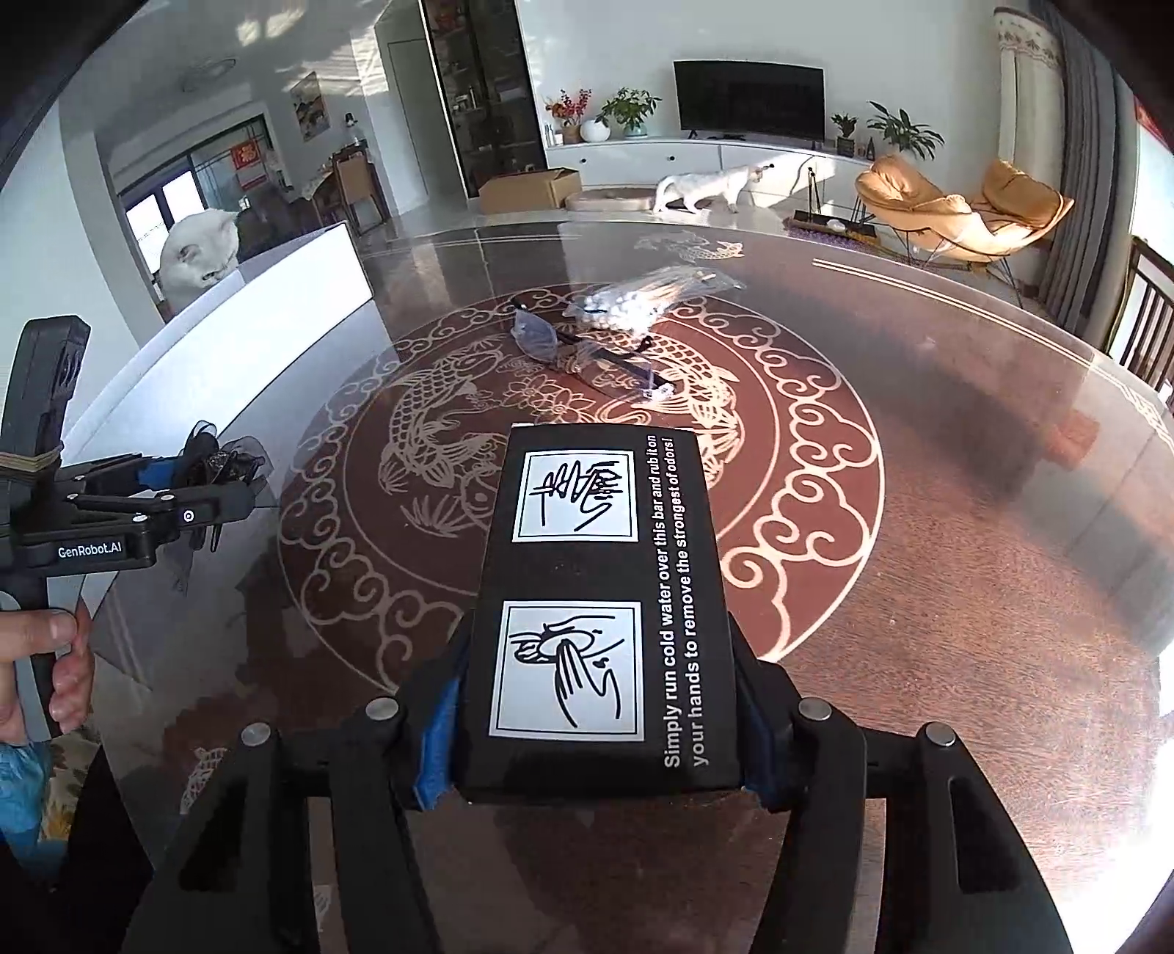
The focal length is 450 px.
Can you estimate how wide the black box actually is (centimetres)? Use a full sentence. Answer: The black box measures 5.7 centimeters across.
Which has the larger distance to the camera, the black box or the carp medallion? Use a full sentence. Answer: Of the pair the black box and the carp medallion, the one farther out is the carp medallion.
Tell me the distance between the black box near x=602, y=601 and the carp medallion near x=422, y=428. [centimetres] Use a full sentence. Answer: The estimated distance from the carp medallion to the black box is 19.8 centimeters.
